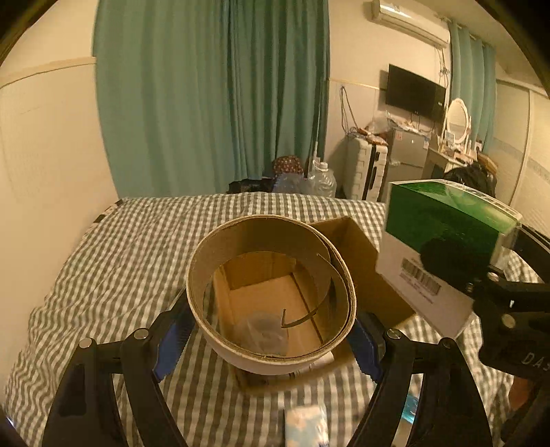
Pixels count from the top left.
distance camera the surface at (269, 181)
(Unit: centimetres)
220.9cm
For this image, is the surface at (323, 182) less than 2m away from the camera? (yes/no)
yes
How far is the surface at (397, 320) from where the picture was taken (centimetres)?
22.4cm
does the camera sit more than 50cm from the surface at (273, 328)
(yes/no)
no
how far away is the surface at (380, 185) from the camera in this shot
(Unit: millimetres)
1633mm
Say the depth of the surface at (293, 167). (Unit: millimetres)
2019mm
